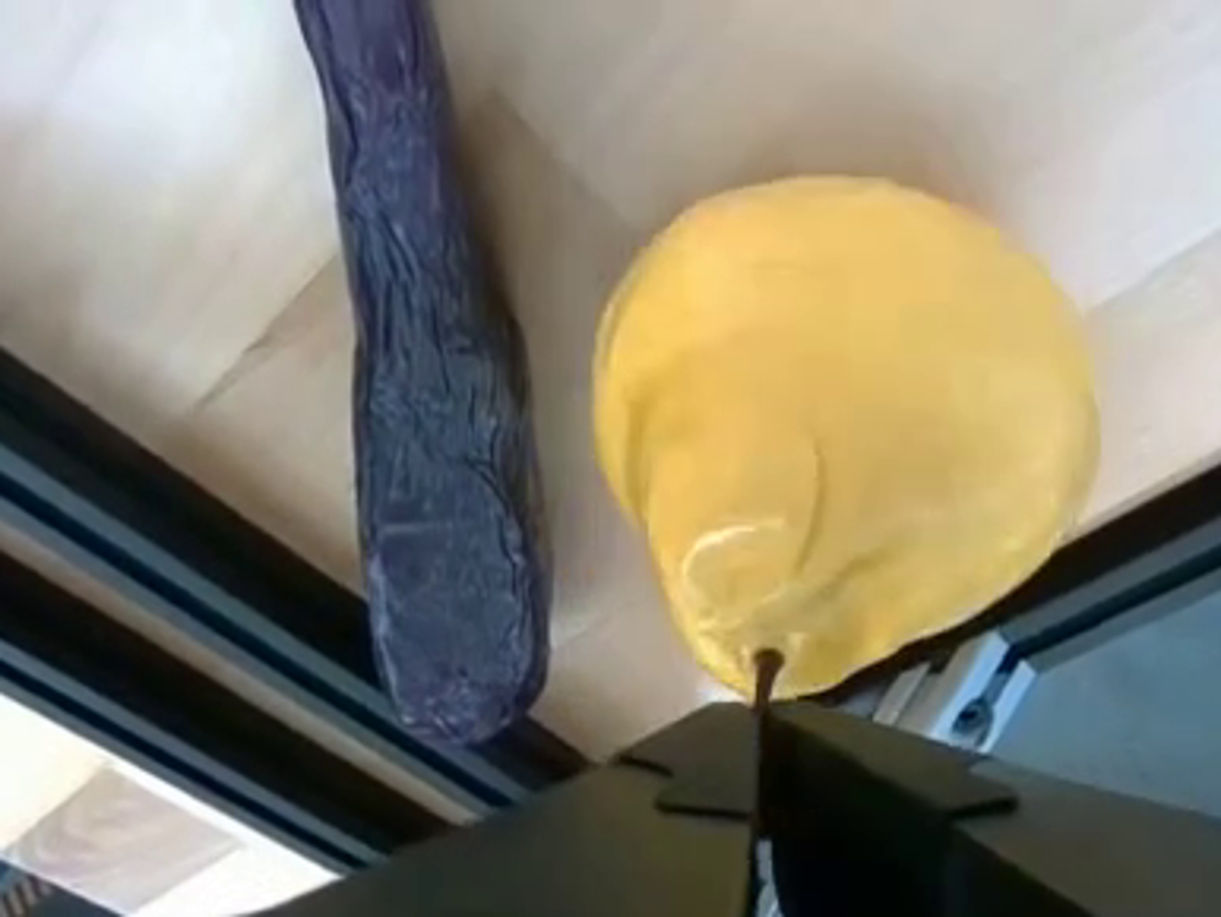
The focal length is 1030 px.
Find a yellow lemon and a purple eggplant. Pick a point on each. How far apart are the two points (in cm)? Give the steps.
Yellow lemon: at (852, 412), depth ≈ 12.8 cm
Purple eggplant: at (425, 349), depth ≈ 16.7 cm
Difference across the image ≈ 6.4 cm
Depth difference = 16.7 - 12.8 = 3.9 cm
Total distance = √(difference across the image² + depth difference²) = √(6.4² + 3.9²) = 7.5 cm
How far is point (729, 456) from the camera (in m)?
0.128
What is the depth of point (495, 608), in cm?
19.6
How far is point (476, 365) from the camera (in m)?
0.167
